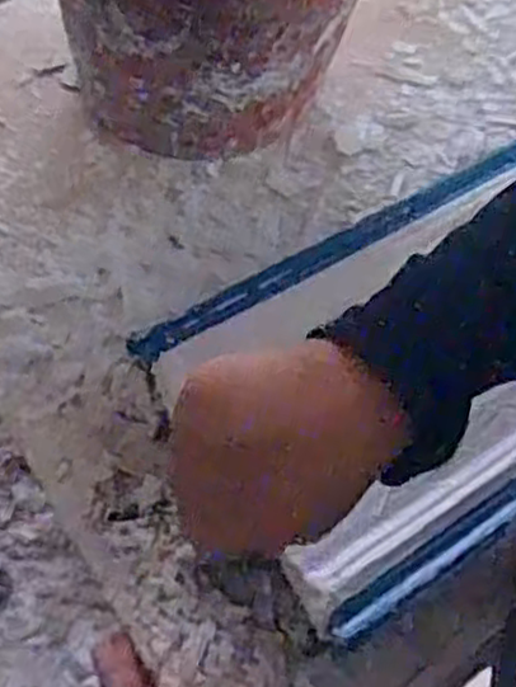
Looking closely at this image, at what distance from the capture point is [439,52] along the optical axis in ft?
2.518

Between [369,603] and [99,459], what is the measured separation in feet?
0.579

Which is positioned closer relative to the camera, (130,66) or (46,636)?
(130,66)

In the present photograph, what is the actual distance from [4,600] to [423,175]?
90.9 centimetres

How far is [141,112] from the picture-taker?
62.0 centimetres

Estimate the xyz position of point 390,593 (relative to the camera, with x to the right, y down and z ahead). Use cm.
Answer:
(6.5, 12.2, 44.9)

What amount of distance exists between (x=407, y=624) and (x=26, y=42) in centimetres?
55.1

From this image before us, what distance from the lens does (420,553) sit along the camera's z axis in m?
0.460

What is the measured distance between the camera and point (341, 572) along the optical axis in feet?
1.466

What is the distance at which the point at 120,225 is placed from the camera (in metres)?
0.620

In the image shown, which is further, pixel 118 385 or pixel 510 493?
pixel 118 385

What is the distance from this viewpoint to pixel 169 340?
0.511 meters

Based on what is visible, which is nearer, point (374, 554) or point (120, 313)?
point (374, 554)

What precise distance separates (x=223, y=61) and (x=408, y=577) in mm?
329

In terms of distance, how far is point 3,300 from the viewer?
1.870ft

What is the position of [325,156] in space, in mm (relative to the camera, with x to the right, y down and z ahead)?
(52, -144, 676)

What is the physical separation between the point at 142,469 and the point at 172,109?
253mm

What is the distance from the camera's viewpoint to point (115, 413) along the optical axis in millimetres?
526

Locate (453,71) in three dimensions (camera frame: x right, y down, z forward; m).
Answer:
(0.168, -0.234, 0.757)

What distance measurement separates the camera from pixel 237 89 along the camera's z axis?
0.591m

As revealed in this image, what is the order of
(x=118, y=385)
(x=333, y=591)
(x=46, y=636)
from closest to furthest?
(x=333, y=591) → (x=118, y=385) → (x=46, y=636)

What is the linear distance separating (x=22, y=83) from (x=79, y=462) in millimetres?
340

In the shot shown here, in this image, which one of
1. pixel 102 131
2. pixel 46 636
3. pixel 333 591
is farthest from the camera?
pixel 46 636
